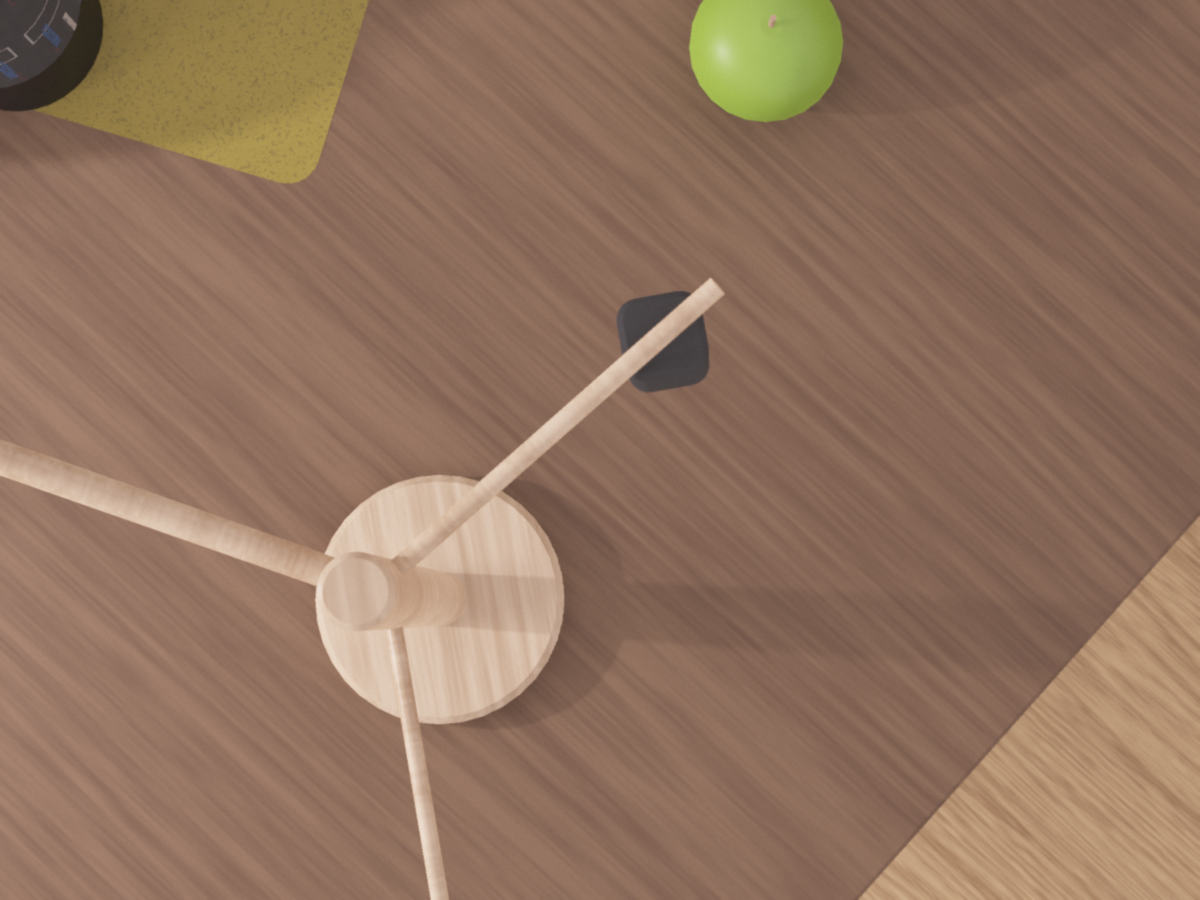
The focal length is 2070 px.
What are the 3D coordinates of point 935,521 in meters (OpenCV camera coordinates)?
(0.145, 0.031, 0.896)

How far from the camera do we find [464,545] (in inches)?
34.74

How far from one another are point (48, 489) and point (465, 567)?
0.251 meters

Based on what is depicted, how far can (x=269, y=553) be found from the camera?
674 mm

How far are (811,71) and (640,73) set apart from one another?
0.088m

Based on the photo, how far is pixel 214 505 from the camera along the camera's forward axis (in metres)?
0.898

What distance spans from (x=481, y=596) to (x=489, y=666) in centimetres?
3.0

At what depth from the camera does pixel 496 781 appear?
88.8cm

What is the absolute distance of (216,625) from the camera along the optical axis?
894mm

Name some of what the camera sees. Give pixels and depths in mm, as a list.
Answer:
- plug [676,355]: 610 mm

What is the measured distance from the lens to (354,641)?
879 mm

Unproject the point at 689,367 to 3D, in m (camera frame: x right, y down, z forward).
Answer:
(0.026, -0.024, 0.610)

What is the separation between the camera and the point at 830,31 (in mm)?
863

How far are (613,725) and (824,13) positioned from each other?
0.314 m

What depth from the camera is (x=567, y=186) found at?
90.9 cm
